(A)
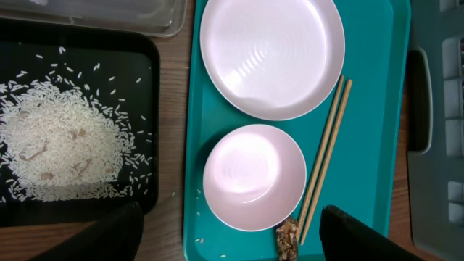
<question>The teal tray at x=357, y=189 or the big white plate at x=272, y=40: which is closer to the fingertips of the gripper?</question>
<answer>The big white plate.</answer>
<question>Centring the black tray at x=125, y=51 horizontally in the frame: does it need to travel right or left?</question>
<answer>Right.</answer>
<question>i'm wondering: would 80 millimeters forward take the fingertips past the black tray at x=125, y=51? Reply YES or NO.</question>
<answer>NO.</answer>
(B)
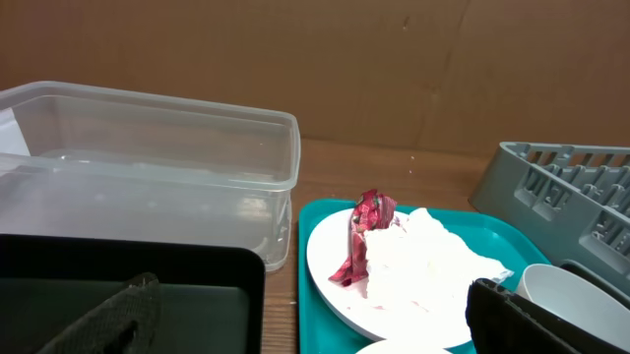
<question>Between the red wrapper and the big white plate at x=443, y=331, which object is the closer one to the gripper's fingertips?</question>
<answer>The big white plate.</answer>
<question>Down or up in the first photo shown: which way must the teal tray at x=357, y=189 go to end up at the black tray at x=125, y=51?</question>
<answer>Up.</answer>
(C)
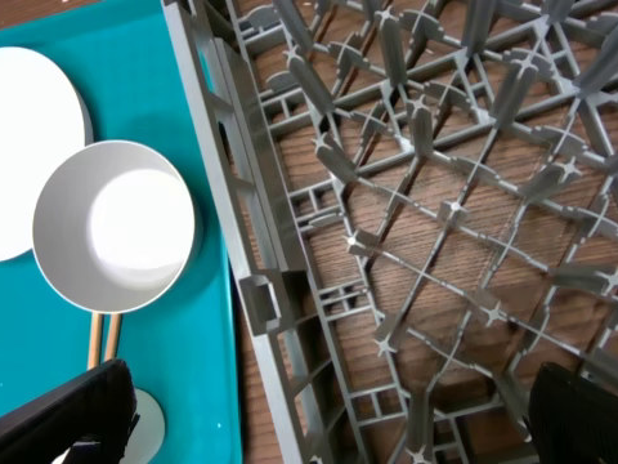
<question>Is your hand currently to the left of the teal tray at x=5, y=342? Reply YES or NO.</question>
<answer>NO.</answer>
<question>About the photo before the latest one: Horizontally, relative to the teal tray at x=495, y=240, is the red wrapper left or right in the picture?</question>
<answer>Left.</answer>
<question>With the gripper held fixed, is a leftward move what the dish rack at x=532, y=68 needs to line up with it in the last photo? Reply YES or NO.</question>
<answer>YES.</answer>
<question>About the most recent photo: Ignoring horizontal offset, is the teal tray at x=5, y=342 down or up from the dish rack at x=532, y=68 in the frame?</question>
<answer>Down.</answer>
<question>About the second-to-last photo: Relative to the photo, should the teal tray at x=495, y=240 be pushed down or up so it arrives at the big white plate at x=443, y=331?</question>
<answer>Down.</answer>
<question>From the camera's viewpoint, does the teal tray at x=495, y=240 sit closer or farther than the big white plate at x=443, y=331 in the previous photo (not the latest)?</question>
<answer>Farther.</answer>
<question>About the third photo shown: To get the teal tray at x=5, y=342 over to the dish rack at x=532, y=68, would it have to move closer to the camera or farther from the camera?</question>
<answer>Closer.</answer>
